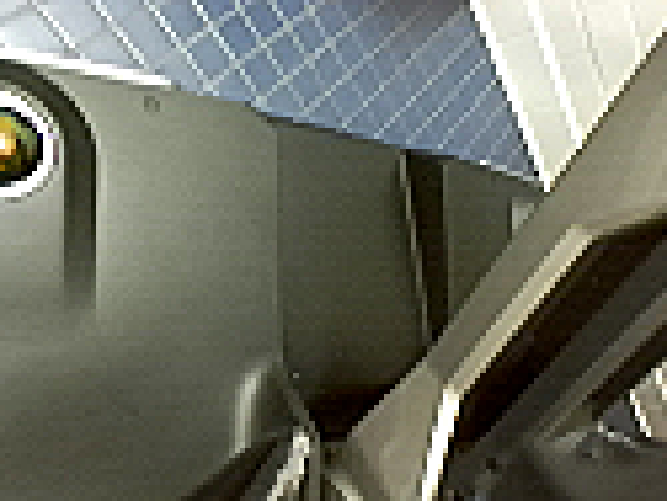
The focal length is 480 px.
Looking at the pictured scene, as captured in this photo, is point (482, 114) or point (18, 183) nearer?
point (18, 183)

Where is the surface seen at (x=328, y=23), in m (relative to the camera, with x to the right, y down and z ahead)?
(-0.007, -0.342, 0.733)

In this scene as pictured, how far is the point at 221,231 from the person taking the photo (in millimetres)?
332

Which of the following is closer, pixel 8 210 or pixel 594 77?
pixel 8 210

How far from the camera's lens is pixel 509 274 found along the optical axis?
25.1 centimetres

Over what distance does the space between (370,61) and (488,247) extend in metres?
0.409

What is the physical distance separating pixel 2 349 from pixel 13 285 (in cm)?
3.3

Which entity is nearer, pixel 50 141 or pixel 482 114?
pixel 50 141

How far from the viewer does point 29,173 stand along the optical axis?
0.908 feet

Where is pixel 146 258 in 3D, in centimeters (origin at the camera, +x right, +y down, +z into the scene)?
(-11.3, 0.5, 30.1)

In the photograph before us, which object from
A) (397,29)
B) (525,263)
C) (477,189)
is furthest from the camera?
(397,29)

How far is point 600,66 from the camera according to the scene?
86.8 cm

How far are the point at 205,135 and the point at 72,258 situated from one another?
0.115 m

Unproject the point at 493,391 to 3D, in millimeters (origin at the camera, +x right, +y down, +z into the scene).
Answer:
(94, 83, 274)

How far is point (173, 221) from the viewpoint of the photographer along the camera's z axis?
0.314 metres

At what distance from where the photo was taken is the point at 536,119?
1.012m

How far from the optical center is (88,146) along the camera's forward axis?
29.3cm

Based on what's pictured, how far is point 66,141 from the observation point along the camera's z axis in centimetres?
29.1

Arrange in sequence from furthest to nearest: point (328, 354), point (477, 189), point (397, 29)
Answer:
1. point (397, 29)
2. point (477, 189)
3. point (328, 354)

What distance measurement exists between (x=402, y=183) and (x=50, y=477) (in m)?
0.370

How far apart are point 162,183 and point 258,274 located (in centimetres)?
8.7

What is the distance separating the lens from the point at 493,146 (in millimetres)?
977

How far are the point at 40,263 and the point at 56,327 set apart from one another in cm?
3.6
